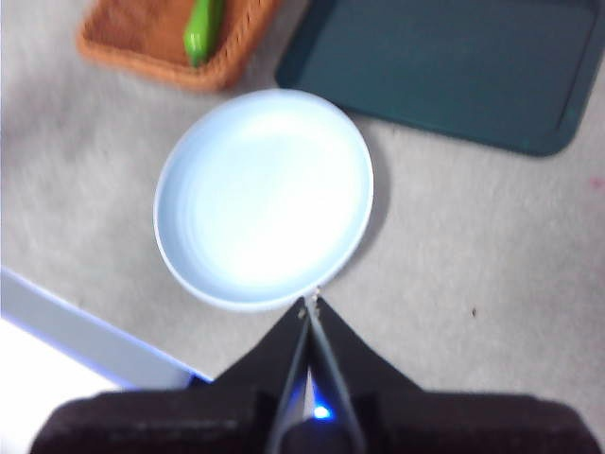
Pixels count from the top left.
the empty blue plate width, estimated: 20 cm
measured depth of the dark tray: 37 cm
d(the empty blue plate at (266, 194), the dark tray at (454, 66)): 20 cm
